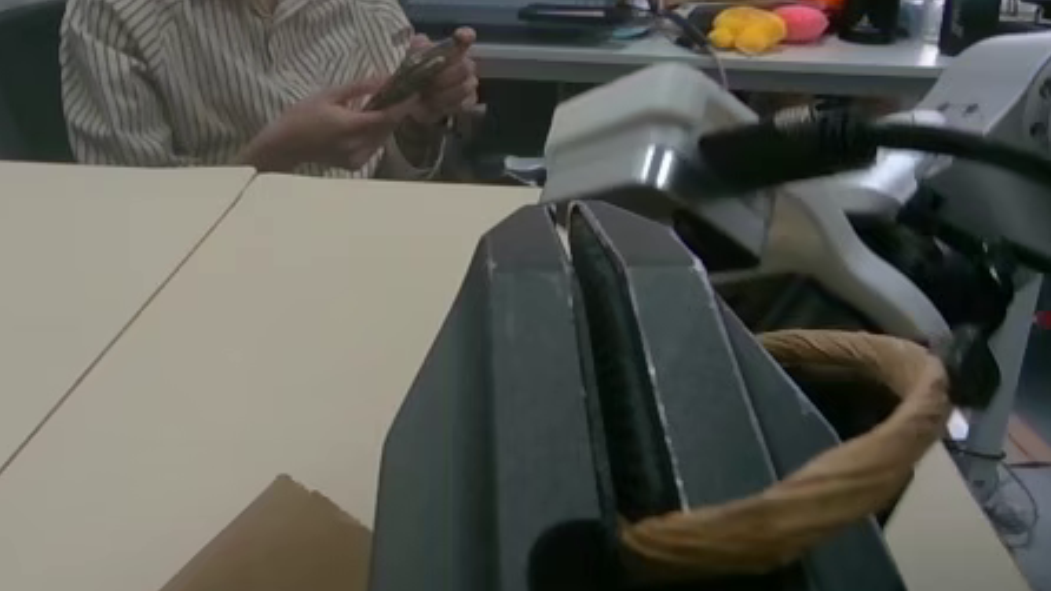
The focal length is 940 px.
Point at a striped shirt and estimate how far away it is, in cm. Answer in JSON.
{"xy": [175, 64], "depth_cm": 99.4}
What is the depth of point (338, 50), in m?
1.110
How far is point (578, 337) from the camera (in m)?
0.069
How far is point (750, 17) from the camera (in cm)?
126.4
